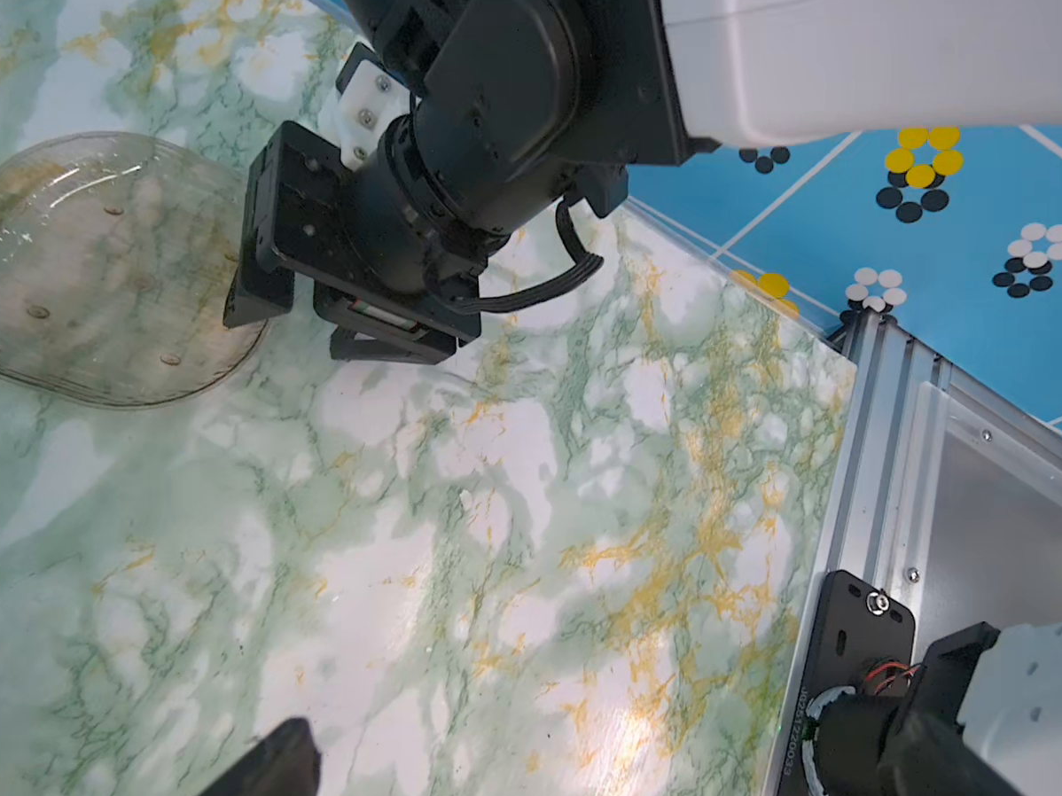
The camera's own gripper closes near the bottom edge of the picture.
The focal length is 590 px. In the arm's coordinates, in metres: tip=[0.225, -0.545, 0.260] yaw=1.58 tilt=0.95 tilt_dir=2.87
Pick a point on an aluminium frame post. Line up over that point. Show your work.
Aluminium frame post: at (888, 428)
Spot straight below the gripper: (431, 718)
Error right in the image ~ 0.330 m
Error up in the image ~ 0.190 m
Image right, in the arm's axes = (cos(yaw), sin(yaw)) = (cos(1.58), sin(1.58)) = (-0.009, 1.000)
Image up, in the arm's axes = (-sin(yaw), cos(yaw)) = (-1.000, -0.009)
Move = error right * image right + error up * image up = 0.330 * (-0.009, 1.000) + 0.190 * (-1.000, -0.009) = (-0.193, 0.328) m
Goal = tip + move = (0.225, -0.545) + (-0.193, 0.328) = (0.032, -0.217) m
Distance to move = sqrt((-0.193)**2 + 0.328**2) = 0.381 m
Lined up to begin with (within 0.02 m)? 0.381 >= 0.02, so no
